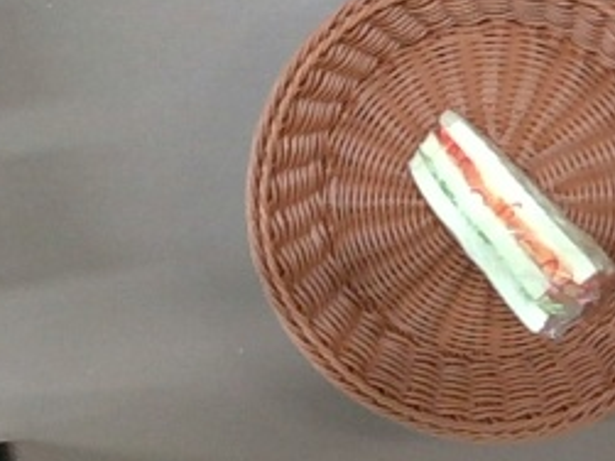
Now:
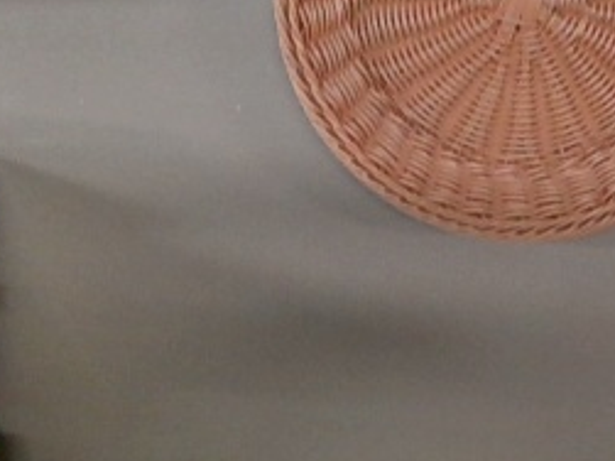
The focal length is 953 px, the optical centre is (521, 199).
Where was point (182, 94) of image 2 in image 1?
[184, 348]
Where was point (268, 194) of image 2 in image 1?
[283, 429]
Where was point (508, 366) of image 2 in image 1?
out of view
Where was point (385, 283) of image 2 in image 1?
out of view
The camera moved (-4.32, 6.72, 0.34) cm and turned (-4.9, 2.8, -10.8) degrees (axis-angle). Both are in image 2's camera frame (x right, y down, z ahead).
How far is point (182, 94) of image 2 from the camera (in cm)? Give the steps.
Match in image 1: (184, 348)
Lens distortion: small
Without the rotation = (184, 348) rotated by (4.9, -2.8, 10.8) degrees = (119, 197)
Parallax in y = 197 - 94 = 103 px
Pixels from centre = 197 - 199 = -2 px
Depth = (focal length × move down - pixels from centre × move ahead) / parallax = (953 × 6.72 - (-2) × 0.34) / 103 = (6404.16 - (-0.68)) / 103 = 6404.84 / 103 = 62.2 cm
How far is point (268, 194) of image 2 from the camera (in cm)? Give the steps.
Match in image 1: (283, 429)
Lens distortion: small
Without the rotation = (283, 429) rotated by (4.9, -2.8, 10.8) degrees = (206, 295)
Parallax in y = 295 - 194 = 101 px
Pixels from centre = 295 - 199 = 96 px
Depth = (focal length × move down - pixels from centre × move ahead) / parallax = (953 × 6.72 - 96 × 0.34) / 101 = (6404.16 - 32.64) / 101 = 6371.52 / 101 = 63.1 cm
